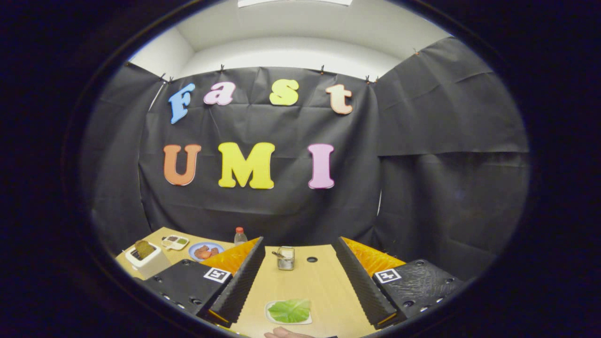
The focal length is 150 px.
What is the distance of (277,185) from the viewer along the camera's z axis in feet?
2.899

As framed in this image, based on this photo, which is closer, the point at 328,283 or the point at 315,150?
the point at 328,283

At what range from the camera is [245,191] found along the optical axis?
853 millimetres

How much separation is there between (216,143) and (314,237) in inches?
37.13

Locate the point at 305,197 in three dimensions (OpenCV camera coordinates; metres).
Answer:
(0.005, 0.176, 0.907)

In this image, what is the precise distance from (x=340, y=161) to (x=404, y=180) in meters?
0.423

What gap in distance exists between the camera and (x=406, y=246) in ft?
1.981

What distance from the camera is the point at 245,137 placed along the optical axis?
845 millimetres

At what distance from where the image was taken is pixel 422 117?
0.572 metres

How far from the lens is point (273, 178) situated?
882 mm

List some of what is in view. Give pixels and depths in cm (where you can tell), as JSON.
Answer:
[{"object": "toaster", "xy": [146, 261]}, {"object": "small white tray", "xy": [270, 318]}, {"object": "leafy greens", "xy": [289, 310]}, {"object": "blue plate", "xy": [205, 251], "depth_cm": 51.6}, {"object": "table", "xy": [310, 281], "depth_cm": 44.4}, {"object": "small metal tin", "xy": [286, 261], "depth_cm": 53.0}]

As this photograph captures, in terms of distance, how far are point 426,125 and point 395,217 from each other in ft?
2.074

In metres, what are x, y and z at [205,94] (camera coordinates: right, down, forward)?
(-0.719, -0.645, 0.768)

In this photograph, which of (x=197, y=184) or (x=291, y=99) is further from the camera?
(x=291, y=99)

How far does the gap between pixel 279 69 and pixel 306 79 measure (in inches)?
9.08

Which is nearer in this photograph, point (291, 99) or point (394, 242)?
point (394, 242)

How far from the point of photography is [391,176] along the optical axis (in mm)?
850

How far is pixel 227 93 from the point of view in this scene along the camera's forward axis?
2.642ft
